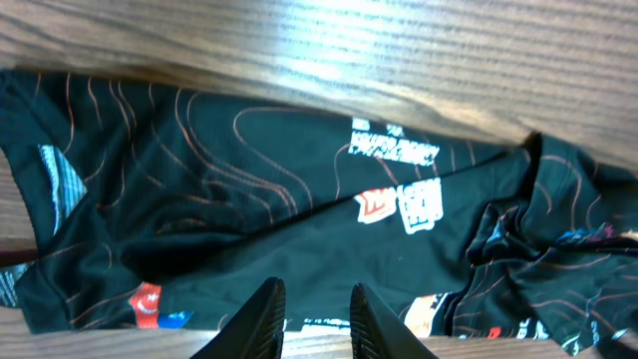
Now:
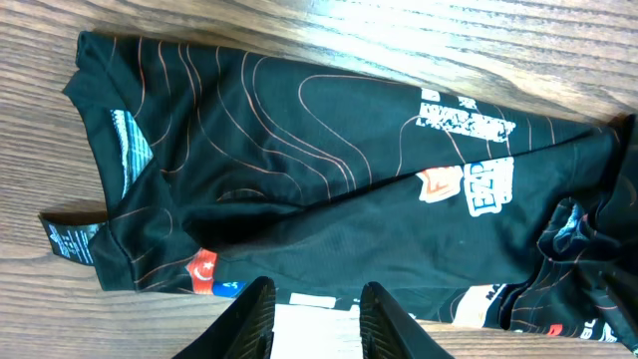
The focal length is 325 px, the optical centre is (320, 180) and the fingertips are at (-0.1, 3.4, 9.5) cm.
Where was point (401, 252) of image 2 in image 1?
[345, 272]
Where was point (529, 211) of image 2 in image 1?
[459, 227]
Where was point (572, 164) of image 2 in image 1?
[491, 182]
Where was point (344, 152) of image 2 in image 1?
[283, 179]
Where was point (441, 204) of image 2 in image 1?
[378, 224]
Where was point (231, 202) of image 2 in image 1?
[172, 234]
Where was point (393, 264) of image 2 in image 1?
[338, 283]
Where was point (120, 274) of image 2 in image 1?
[52, 315]
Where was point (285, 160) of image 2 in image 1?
[225, 189]
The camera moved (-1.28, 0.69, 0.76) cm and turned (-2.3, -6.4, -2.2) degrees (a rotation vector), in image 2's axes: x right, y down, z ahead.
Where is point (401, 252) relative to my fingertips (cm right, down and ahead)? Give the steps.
Match in image 1: (345, 272)
Lens distortion: small
Without the rotation = (345, 272) rotated by (2.3, 6.4, 2.2) degrees = (378, 261)
Disparity in x = 378 - 401 = -23 px
Pixels from centre = 378 - 320 = 58 px
Depth = (focal length · move right - pixels from centre · move ahead) / disparity = (325 · (-1.28) - 58 · 0.76) / (-23) = (-416 - 44.08) / (-23) = -460.08 / (-23) = 20.0 cm
Right of the camera = (x - centre x) · depth / focal length = (401 - 320) · 20.0 / 325 = 5.0 cm
Down from the camera = (y - centre y) · depth / focal length = (252 - 180) · 20.0 / 325 = 4.4 cm
From the fingertips = (right, down, depth) - fingertips = (5.0, 4.4, 20.0) - (-0.1, 3.4, 9.5) = (5.1, 1.0, 10.5) cm
Between the fingers? no
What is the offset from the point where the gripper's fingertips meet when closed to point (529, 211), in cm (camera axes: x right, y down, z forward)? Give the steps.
Match in image 1: (459, 227)
Lens distortion: small, but the shift is too small to rely on once the turn is undone
Depth ≈ 18.7 cm
Right of the camera ≈ 12.2 cm
Down from the camera ≈ 1.8 cm
From the fingertips = (right, down, depth) - fingertips = (12.2, 1.8, 18.7) - (-0.1, 3.4, 9.5) = (12.3, -1.6, 9.2) cm
Between the fingers? no
